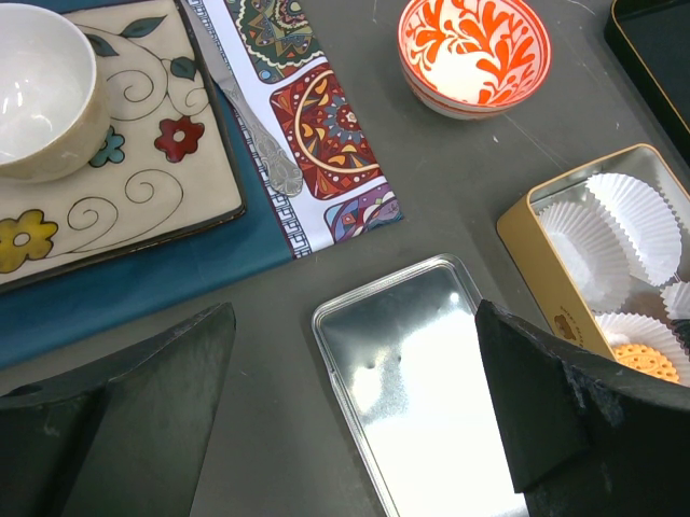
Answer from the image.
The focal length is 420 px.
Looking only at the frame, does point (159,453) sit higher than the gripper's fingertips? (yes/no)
No.
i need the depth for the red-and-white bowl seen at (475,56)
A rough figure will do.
0.35 meters.
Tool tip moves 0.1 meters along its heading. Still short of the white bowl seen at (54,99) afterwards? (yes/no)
Yes.
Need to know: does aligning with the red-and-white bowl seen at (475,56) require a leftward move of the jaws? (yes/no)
No.
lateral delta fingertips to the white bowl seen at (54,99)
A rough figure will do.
Left 0.22 meters.
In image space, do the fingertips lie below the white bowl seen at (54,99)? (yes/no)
Yes.
